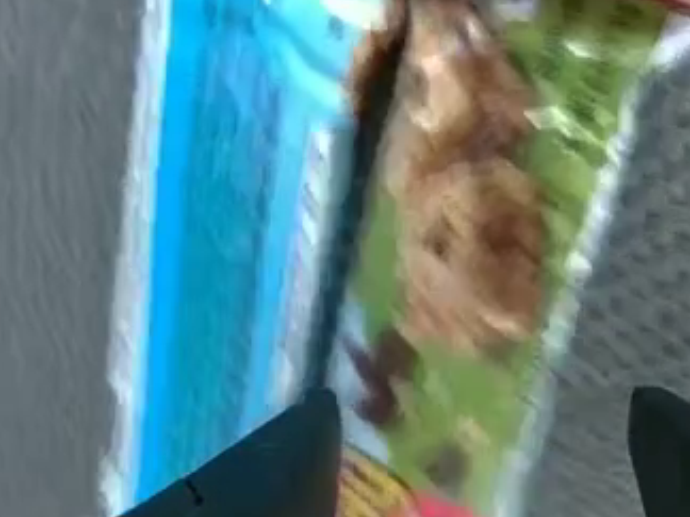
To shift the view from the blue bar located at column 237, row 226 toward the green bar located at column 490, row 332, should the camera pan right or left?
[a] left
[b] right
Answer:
[b]
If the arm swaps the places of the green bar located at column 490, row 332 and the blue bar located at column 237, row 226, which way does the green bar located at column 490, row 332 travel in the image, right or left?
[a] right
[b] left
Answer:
[b]
